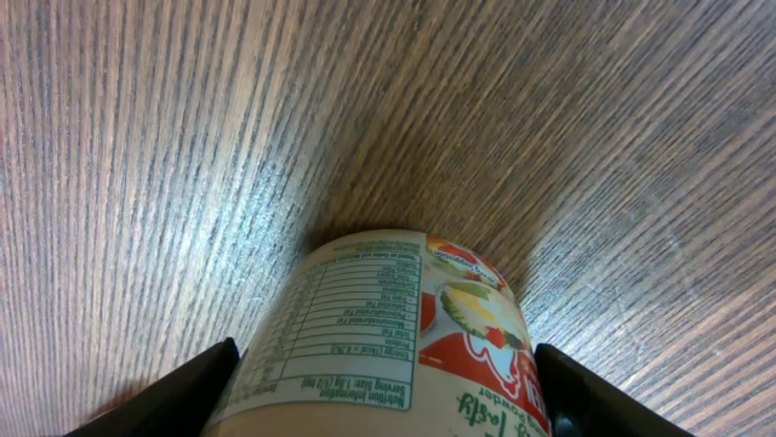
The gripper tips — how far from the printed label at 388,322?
30 mm from the fingertips.
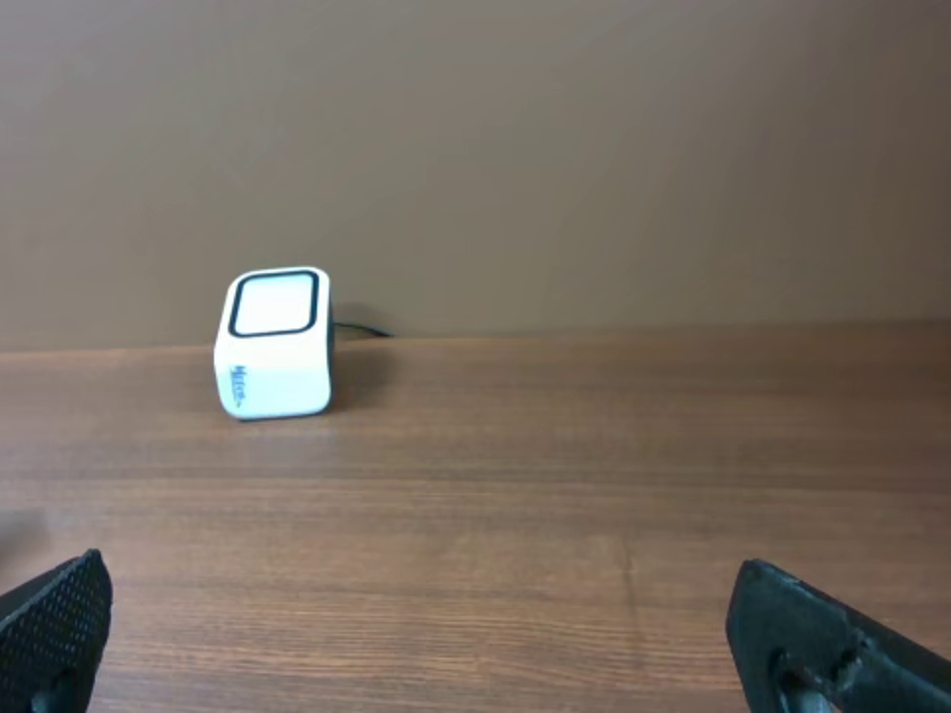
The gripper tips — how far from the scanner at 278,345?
425 mm from the fingertips.
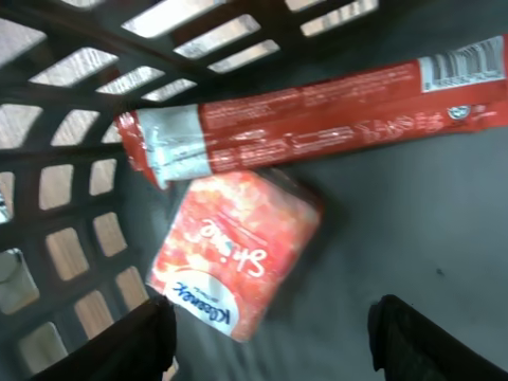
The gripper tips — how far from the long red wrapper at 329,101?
77 mm from the fingertips.
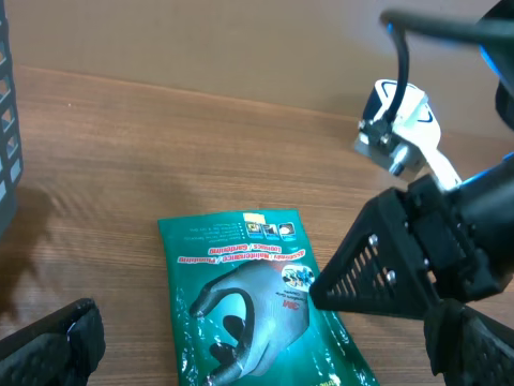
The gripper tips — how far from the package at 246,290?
183 mm from the fingertips.
